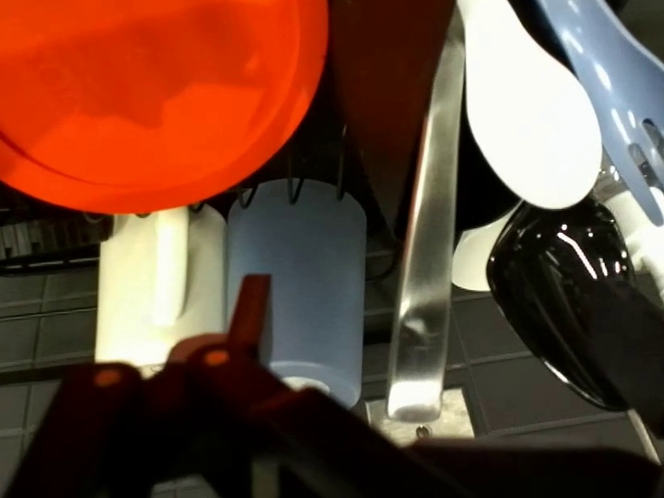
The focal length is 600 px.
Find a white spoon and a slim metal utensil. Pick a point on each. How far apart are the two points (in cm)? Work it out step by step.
White spoon: at (530, 111), depth ≈ 17.0 cm
Slim metal utensil: at (415, 360), depth ≈ 17.0 cm
Gap in the image plane ≈ 7.8 cm
Depth gap = 17.0 - 17.0 = 0.0 cm
Total distance = √(gap in the image plane² + depth gap²) = √(7.8² + 0.0²) = 7.8 cm
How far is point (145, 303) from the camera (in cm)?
30.9
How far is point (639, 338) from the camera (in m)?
0.138
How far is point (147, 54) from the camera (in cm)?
23.8
